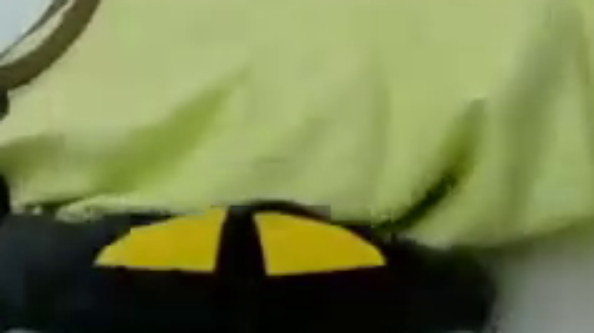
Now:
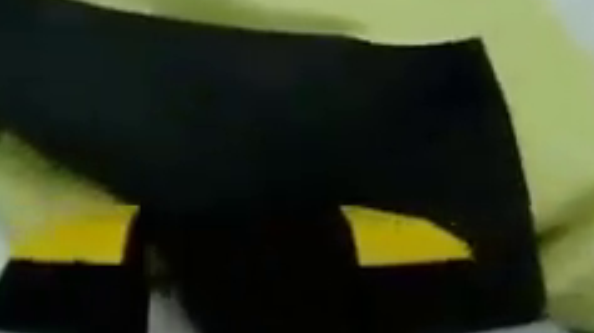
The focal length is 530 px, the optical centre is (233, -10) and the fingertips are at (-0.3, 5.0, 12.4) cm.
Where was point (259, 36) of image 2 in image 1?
[174, 150]
